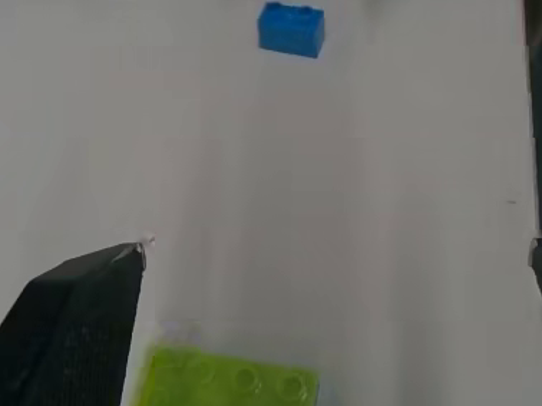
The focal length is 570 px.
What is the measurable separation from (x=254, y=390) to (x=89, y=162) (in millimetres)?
140

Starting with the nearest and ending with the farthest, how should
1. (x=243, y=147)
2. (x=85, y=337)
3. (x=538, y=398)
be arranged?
(x=85, y=337)
(x=538, y=398)
(x=243, y=147)

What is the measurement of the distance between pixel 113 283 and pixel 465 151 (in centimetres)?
19.7

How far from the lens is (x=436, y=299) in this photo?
21.9cm

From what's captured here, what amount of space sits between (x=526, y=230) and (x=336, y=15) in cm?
14.8

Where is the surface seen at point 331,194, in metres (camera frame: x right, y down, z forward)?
(0.027, -0.004, 0.247)

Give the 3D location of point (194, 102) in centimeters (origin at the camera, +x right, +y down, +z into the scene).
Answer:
(-3.8, -4.9, 28.0)

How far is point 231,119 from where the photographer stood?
273mm

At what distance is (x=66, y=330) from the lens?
0.071 metres

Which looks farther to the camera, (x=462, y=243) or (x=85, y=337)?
(x=462, y=243)

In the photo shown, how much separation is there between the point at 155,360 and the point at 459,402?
0.109 m

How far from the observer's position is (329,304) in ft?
0.731

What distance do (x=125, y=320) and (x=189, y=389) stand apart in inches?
4.27

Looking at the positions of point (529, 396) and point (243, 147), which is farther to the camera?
point (243, 147)

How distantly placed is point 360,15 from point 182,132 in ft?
0.367

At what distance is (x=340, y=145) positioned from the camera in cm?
25.8

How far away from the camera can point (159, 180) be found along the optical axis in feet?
0.857

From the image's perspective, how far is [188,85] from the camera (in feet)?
0.940

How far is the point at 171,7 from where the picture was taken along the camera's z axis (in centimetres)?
31.4

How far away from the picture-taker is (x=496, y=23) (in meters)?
0.281

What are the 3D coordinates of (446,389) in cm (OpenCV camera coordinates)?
(6.4, 6.8, 20.2)

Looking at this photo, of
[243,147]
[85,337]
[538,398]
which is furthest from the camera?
[243,147]
